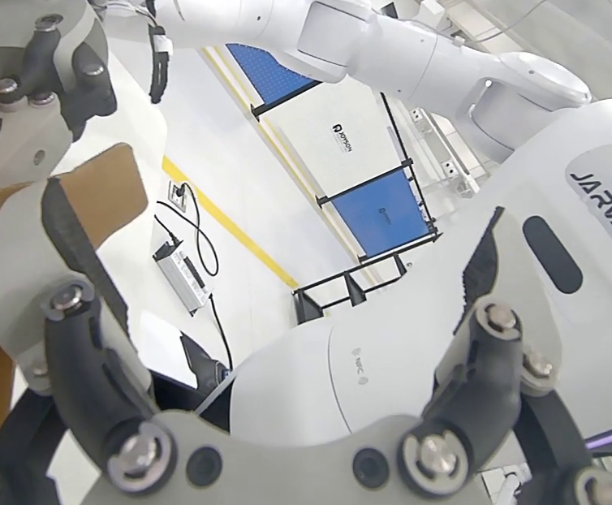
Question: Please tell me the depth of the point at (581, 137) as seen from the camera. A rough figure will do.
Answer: 32 cm

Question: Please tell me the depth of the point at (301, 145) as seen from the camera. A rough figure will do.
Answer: 382 cm

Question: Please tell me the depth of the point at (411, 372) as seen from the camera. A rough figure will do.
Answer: 41 cm

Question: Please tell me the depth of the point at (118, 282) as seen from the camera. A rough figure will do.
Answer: 43 cm

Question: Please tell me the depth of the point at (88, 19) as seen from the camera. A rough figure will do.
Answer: 16 cm

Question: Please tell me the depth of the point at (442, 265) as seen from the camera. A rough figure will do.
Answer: 42 cm

